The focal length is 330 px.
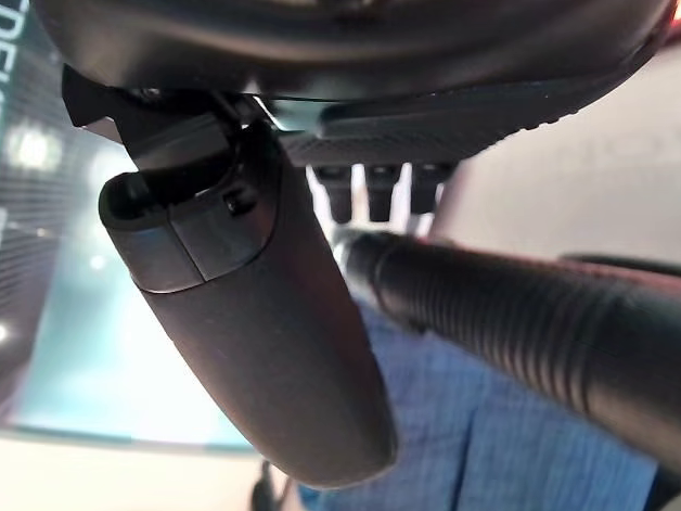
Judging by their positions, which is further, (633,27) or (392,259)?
(392,259)

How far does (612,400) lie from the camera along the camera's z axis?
0.147 feet

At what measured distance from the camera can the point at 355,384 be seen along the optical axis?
75mm

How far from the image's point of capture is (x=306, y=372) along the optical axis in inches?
2.87

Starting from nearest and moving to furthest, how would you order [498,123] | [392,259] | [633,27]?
[633,27] → [498,123] → [392,259]

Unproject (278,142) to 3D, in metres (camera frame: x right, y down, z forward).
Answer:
(-0.012, -0.021, 0.061)

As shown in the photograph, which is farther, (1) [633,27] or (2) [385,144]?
(2) [385,144]

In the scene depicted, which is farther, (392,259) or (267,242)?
(392,259)

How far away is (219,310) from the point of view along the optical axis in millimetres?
64

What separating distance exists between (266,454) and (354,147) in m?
0.081

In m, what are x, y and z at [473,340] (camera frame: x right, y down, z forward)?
(0.026, 0.017, 0.065)

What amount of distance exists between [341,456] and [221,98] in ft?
0.280

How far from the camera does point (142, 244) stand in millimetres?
55

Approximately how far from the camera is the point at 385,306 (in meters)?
0.097

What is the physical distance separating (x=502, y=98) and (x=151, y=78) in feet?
0.171

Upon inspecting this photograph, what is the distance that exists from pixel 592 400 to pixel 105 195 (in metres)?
0.083

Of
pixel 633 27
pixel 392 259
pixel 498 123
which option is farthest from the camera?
pixel 392 259

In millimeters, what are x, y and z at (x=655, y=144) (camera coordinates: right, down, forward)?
(473, -166, 494)

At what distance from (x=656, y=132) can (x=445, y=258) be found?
0.640m

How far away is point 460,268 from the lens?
2.87 inches

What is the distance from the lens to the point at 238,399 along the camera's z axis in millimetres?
75

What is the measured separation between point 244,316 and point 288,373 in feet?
0.059

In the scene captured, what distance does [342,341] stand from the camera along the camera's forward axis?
75 millimetres
